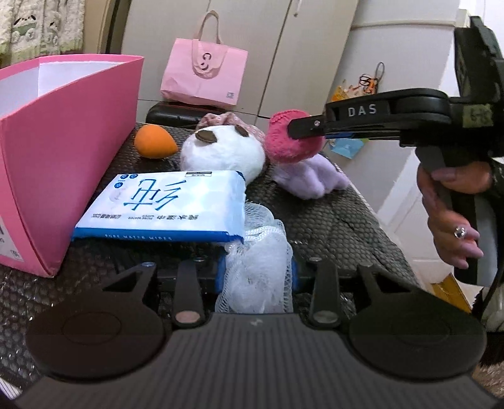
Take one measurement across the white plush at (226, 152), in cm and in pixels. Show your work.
Actual size ≈ 8.2 cm
Endpoints: (183, 143), (264, 160)
Apparent size = sqrt((264 - 183)^2 + (160 - 143)^2) = 83 px
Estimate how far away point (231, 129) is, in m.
0.217
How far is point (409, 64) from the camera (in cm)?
60.4
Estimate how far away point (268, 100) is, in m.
1.081
